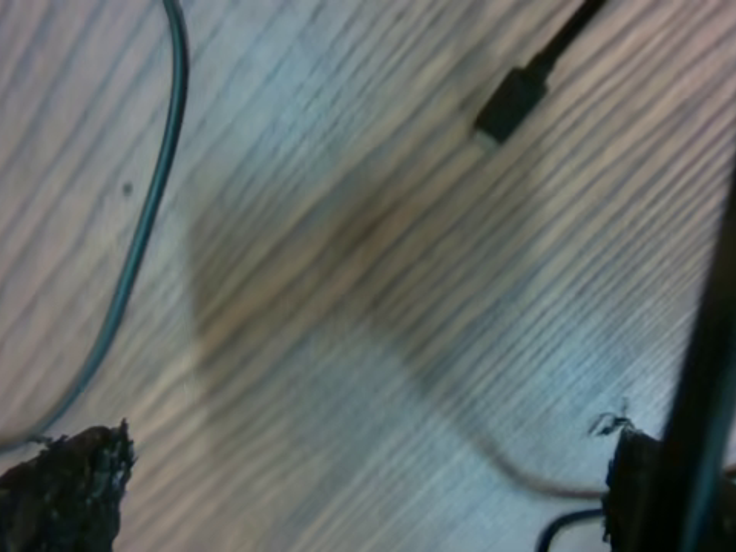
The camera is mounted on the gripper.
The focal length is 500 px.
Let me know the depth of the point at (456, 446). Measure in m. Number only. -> 0.186
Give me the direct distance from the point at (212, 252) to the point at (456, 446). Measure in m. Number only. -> 0.113
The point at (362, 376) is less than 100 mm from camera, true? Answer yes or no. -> No.
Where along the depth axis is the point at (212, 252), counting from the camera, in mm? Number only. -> 167
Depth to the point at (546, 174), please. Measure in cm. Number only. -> 16.4
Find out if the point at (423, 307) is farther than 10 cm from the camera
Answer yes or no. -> Yes.
